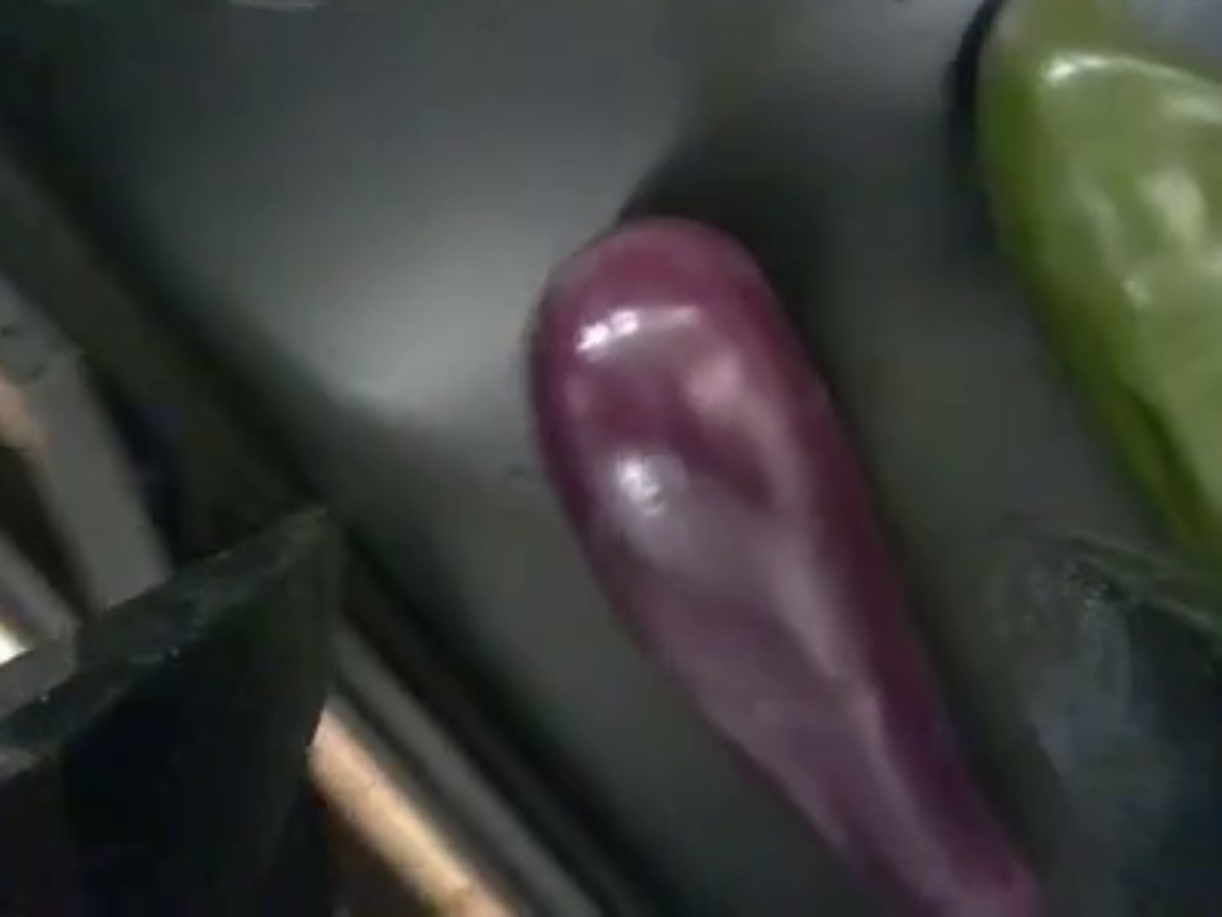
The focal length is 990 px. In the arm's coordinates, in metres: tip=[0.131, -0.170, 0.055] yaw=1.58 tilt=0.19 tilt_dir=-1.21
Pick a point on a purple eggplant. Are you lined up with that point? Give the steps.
Purple eggplant: at (725, 551)
Going straight down, the gripper lands at: (689, 448)
Error right in the image ≈ 0.006 m
Error up in the image ≈ -0.015 m
Image right, in the arm's axes = (cos(yaw), sin(yaw)) = (cos(1.58), sin(1.58)) = (-0.009, 1.000)
Image up, in the arm's axes = (-sin(yaw), cos(yaw)) = (-1.000, -0.009)
Move = error right · image right + error up · image up = 0.006 · (-0.009, 1.000) + (-0.015) · (-1.000, -0.009) = (0.015, 0.006) m
New position = tip + move = (0.131, -0.170) + (0.015, 0.006) = (0.146, -0.164) m
Distance to move = √(0.015² + 0.006²) = 0.016 m
Lined up (within 0.02 m)? 0.016 < 0.02, so yes
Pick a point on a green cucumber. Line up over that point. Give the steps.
Green cucumber: at (1211, 340)
Going straight down, the gripper lands at: (689, 448)
Error right in the image ≈ 0.061 m
Error up in the image ≈ 0.017 m
Image right, in the arm's axes = (cos(yaw), sin(yaw)) = (cos(1.58), sin(1.58)) = (-0.009, 1.000)
Image up, in the arm's axes = (-sin(yaw), cos(yaw)) = (-1.000, -0.009)
Move = error right · image right + error up · image up = 0.061 · (-0.009, 1.000) + 0.017 · (-1.000, -0.009) = (-0.018, 0.061) m
New position = tip + move = (0.131, -0.170) + (-0.018, 0.061) = (0.113, -0.109) m
Distance to move = √((-0.018)² + 0.061²) = 0.064 m
Lined up to begin with (within 0.02 m)? 0.064 ≥ 0.02, so no
